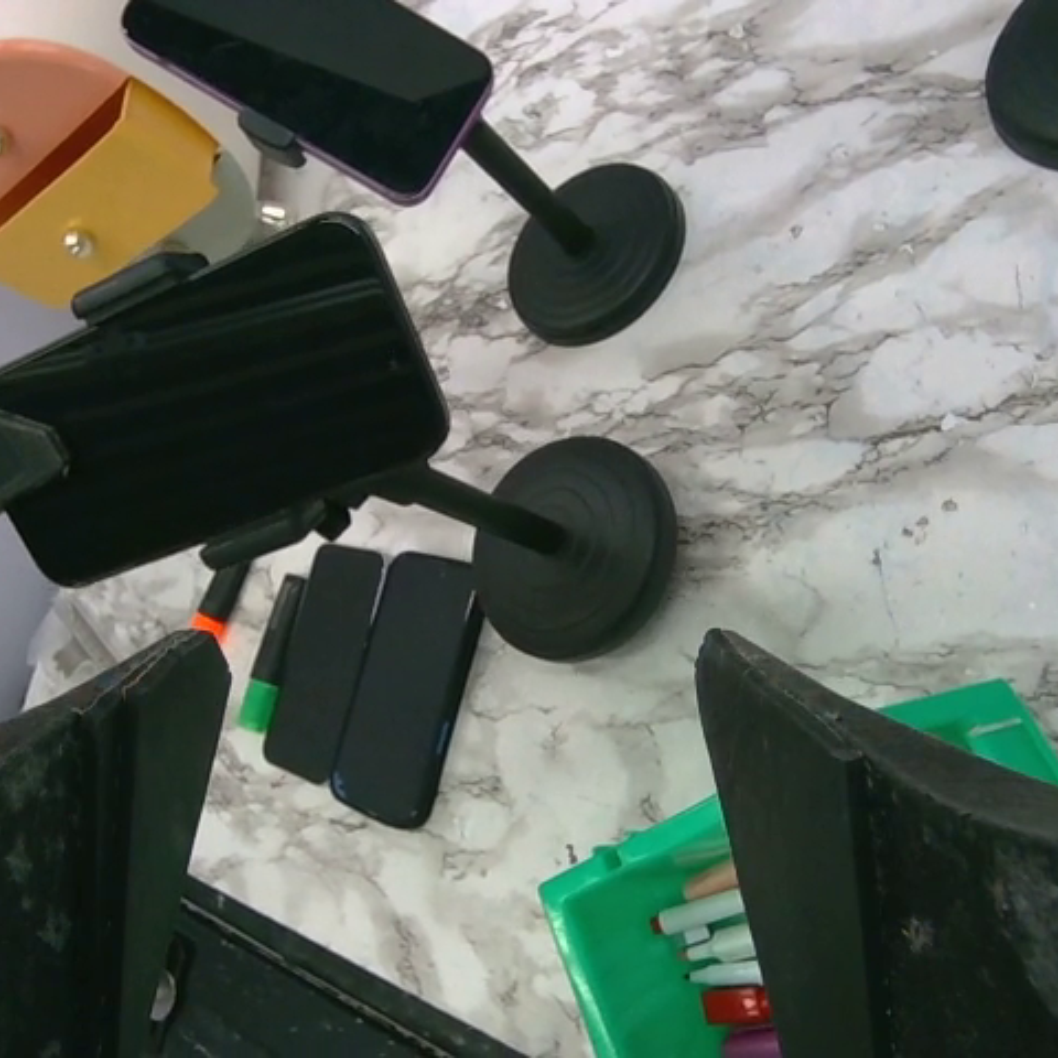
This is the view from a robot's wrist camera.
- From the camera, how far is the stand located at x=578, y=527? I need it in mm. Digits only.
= 431
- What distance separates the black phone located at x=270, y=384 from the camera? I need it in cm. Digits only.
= 24.1
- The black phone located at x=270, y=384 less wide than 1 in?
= no
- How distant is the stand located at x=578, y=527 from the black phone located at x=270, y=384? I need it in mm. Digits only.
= 221
